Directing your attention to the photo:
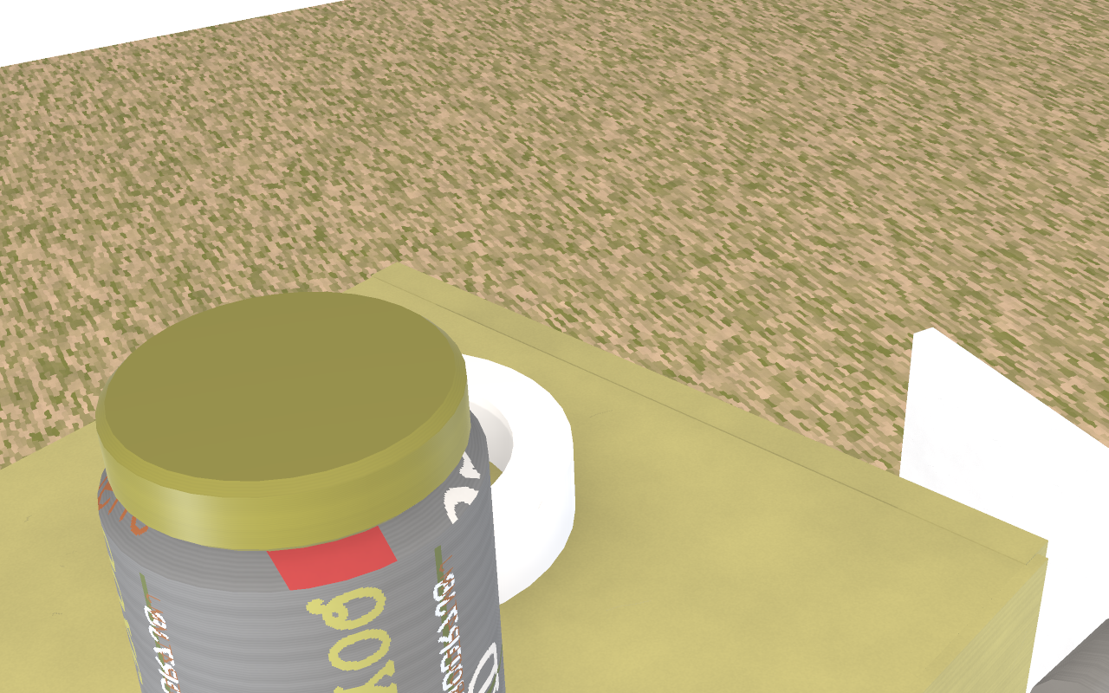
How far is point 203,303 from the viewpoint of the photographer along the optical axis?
3.526 metres

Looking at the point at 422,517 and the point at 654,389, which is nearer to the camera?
the point at 422,517

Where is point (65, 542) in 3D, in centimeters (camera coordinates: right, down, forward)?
(-14.8, 5.9, 46.7)

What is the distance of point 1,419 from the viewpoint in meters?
3.146

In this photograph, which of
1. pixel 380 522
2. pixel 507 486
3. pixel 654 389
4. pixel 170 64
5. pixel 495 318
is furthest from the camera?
pixel 170 64

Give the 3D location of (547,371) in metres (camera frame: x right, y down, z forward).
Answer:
(-0.003, 0.009, 0.539)

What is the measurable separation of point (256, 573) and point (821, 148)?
397.3cm

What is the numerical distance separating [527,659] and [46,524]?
0.534 ft

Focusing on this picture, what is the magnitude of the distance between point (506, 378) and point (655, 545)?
0.247 ft

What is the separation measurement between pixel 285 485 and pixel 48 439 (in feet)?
9.793

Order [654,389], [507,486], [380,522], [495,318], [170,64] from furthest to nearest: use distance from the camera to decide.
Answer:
[170,64], [495,318], [654,389], [507,486], [380,522]

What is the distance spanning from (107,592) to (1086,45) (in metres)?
4.691

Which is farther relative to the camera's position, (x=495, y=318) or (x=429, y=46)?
(x=429, y=46)

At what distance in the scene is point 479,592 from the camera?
0.295 metres

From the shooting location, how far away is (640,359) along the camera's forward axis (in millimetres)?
3252

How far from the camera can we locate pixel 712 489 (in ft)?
1.567

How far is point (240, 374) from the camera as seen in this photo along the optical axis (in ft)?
0.941

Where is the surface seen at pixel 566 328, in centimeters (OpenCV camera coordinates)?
(2.6, -3.9, 337.2)

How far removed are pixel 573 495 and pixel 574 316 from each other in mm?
2955

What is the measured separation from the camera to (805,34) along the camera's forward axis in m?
4.855

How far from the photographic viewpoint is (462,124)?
14.262 ft

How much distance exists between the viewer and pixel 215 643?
272mm
